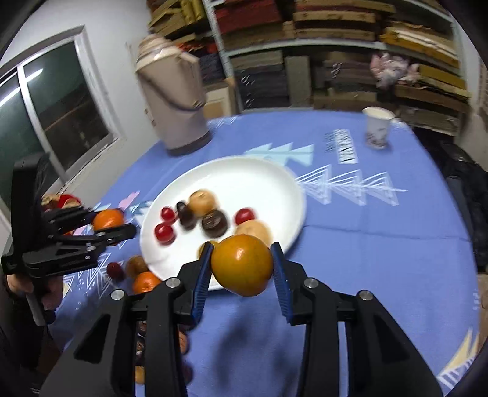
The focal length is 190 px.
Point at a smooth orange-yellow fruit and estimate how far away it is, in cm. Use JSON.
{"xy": [241, 262], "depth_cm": 9.2}
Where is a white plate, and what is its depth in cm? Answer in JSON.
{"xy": [265, 186], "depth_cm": 31.4}
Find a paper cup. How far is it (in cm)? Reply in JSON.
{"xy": [378, 117], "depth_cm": 28.5}
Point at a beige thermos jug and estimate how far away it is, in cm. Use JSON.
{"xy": [168, 72], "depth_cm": 37.6}
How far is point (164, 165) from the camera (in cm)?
51.5
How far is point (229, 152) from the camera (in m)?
0.463
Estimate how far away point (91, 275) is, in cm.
26.4
